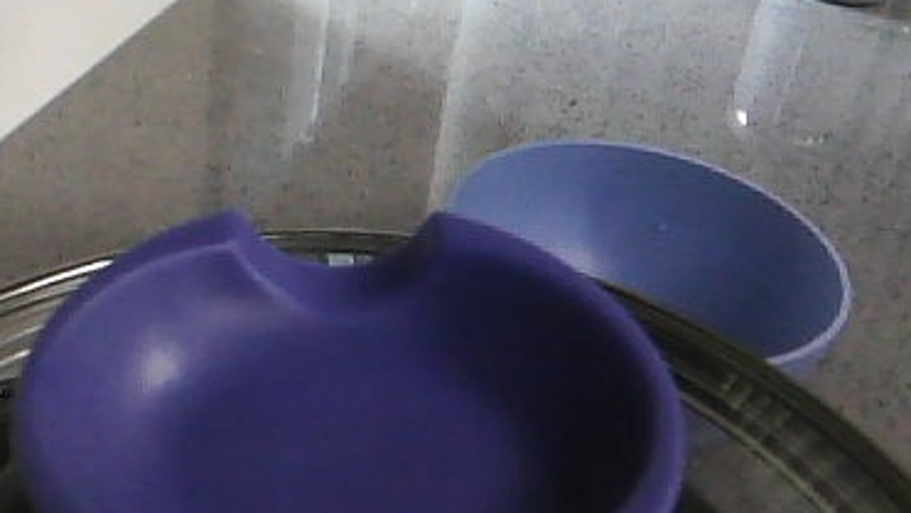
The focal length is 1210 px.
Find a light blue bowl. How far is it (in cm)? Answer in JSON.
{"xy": [671, 229], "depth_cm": 51.3}
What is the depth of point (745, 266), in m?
0.492
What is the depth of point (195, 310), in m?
0.111
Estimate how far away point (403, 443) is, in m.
0.104
